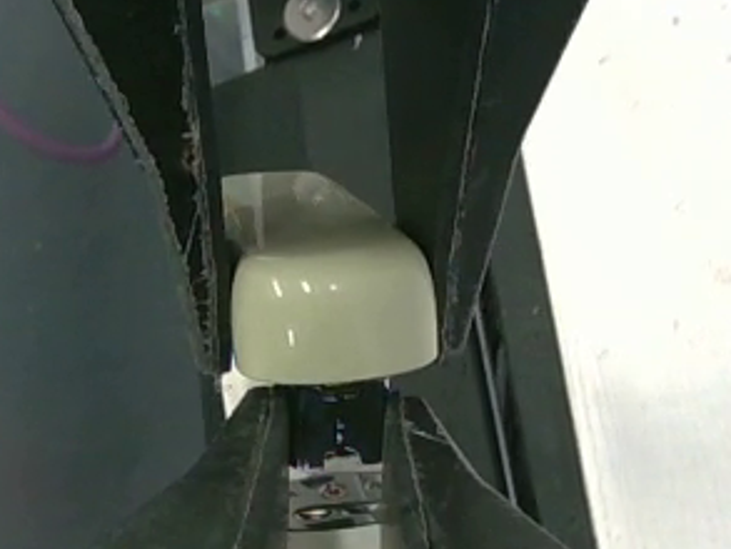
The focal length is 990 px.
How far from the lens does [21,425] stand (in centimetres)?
49.8

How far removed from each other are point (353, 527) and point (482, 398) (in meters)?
0.268

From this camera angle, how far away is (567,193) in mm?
415

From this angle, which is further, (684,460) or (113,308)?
(113,308)

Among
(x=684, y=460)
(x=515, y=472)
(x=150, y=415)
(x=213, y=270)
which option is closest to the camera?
(x=213, y=270)

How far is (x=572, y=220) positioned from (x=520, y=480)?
10.9 centimetres

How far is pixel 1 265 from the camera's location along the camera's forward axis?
529 mm

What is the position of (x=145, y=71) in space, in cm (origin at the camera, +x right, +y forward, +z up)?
(-2.5, 11.1, 2.3)

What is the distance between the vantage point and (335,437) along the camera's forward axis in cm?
14.4

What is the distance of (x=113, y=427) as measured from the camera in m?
0.477

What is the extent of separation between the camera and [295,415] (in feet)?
0.471

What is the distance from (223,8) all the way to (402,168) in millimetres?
386

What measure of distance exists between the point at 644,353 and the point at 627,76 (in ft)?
0.389

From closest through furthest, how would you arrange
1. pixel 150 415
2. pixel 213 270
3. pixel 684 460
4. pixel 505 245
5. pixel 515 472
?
pixel 213 270 < pixel 684 460 < pixel 515 472 < pixel 505 245 < pixel 150 415

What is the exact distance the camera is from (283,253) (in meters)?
0.134

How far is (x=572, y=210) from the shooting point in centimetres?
41.2

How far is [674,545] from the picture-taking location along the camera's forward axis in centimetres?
36.4

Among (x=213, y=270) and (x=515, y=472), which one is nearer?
(x=213, y=270)

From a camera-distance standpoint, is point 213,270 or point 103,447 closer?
point 213,270

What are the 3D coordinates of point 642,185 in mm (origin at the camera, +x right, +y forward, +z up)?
(113, 402, 36)

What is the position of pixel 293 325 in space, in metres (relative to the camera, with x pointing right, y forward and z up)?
(-0.010, 0.130, -0.007)

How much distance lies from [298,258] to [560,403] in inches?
11.08
